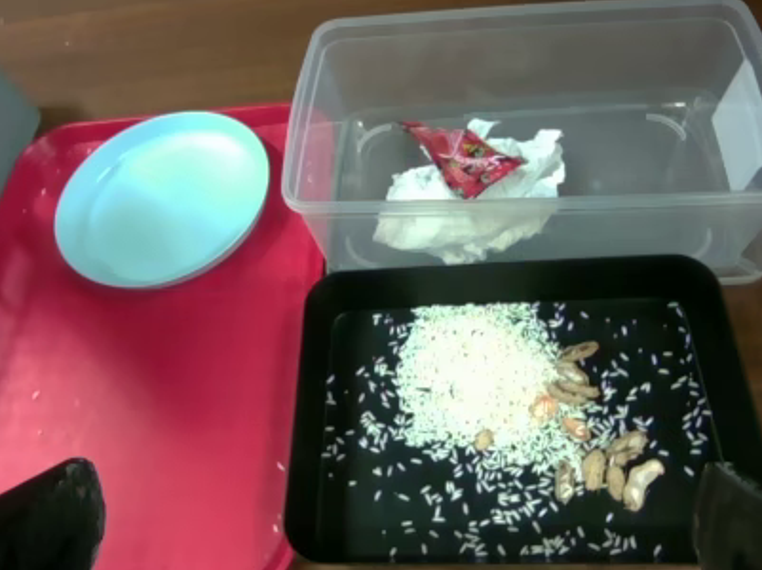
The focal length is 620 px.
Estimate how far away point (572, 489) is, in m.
0.371
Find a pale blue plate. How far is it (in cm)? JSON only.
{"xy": [164, 196], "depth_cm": 52.9}
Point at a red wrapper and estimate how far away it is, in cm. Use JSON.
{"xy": [468, 160], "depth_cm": 45.2}
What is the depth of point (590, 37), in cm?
46.3
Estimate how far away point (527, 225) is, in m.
0.392
